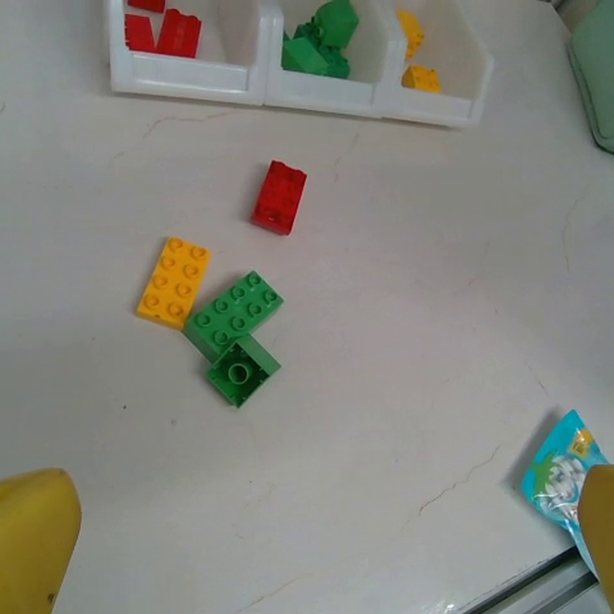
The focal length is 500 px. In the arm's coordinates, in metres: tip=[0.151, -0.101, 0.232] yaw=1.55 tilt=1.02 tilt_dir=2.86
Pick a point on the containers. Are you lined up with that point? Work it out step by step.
Containers: pixel (184, 83)
Going straight down, the gripper lands at: (170, 556)
Offset right in the picture ≈ -0.041 m (as if seen from straight overhead; perspective puts the point's pixel right of the landing spot)
Offset up in the picture ≈ 0.329 m
Picture right, in the arm's axes = (cos(yaw), sin(yaw)) = (cos(1.55), sin(1.55)) = (0.021, 1.000)
Picture up, in the arm's axes = (-sin(yaw), cos(yaw)) = (-1.000, 0.021)
Move = offset right × picture right + offset up × picture up = -0.041 × (0.021, 1.000) + 0.329 × (-1.000, 0.021) = (-0.330, -0.034) m
Target = tip + move = (0.151, -0.101) + (-0.330, -0.034) = (-0.179, -0.135) m
Distance to move = √((-0.330)² + (-0.034)²) = 0.332 m
Lined up (within 0.02 m)? 0.332 ≥ 0.02, so no
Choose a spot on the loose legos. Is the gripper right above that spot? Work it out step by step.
Loose legos: pixel (234, 311)
Going straight down, the gripper lands at: (170, 556)
Offset right in the picture ≈ 0.019 m
Offset up in the picture ≈ 0.146 m
Picture right, in the arm's axes = (cos(yaw), sin(yaw)) = (cos(1.55), sin(1.55)) = (0.021, 1.000)
Picture up, in the arm's axes = (-sin(yaw), cos(yaw)) = (-1.000, 0.021)
Move = offset right × picture right + offset up × picture up = 0.019 × (0.021, 1.000) + 0.146 × (-1.000, 0.021) = (-0.146, 0.022) m
Target = tip + move = (0.151, -0.101) + (-0.146, 0.022) = (0.005, -0.079) m
Distance to move = √((-0.146)² + 0.022²) = 0.148 m
Lined up (within 0.02 m)? 0.148 ≥ 0.02, so no
